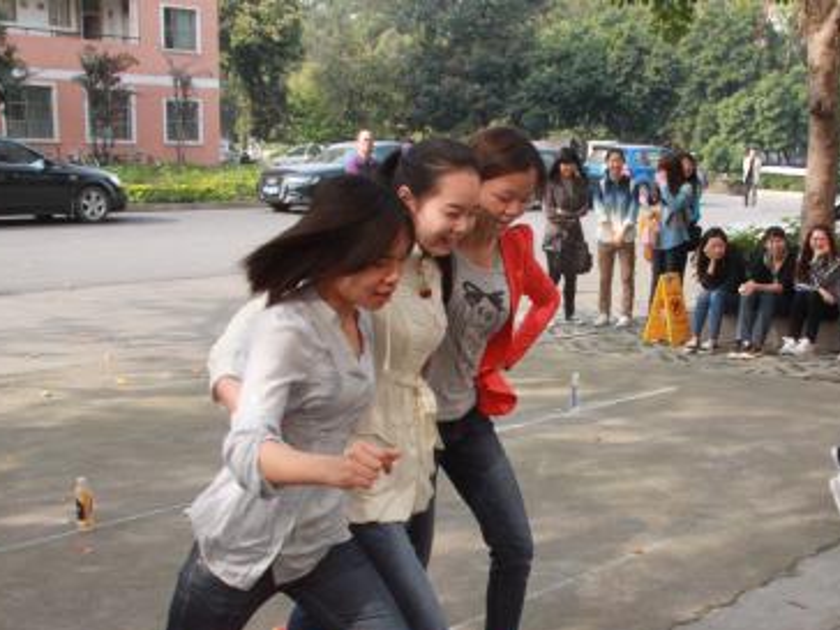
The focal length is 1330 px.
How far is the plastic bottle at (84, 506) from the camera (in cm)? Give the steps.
Endpoints: (82, 476), (85, 529)
Physical size ~ 22.9 cm
Apparent size = sqrt((85 - 82)**2 + (529 - 476)**2) = 53 px
Distance = focal length * physical size / apparent size = 1330 * 22.9 / 53 = 574.7 cm
